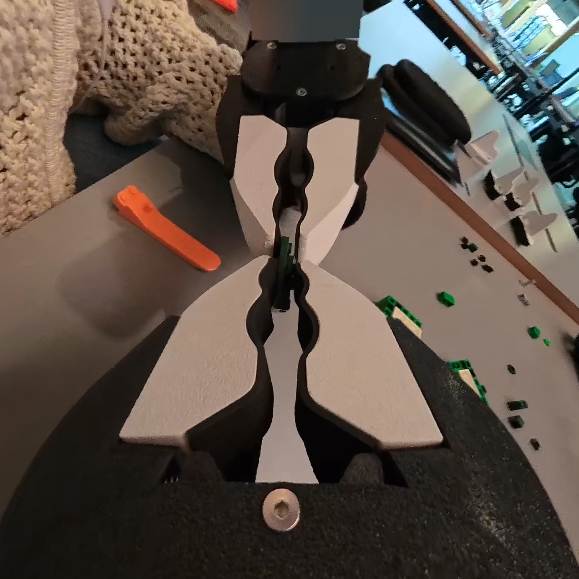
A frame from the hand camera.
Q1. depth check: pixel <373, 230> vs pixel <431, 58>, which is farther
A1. pixel <431, 58>

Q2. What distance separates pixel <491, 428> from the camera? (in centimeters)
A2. 6.6

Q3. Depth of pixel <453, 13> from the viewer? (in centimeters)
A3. 225.2

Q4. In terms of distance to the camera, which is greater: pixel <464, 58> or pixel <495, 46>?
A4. pixel <495, 46>

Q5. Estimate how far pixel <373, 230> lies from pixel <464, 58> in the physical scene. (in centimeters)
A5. 277.0

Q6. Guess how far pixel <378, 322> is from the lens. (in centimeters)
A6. 9.4

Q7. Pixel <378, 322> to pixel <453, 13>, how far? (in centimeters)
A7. 310.1

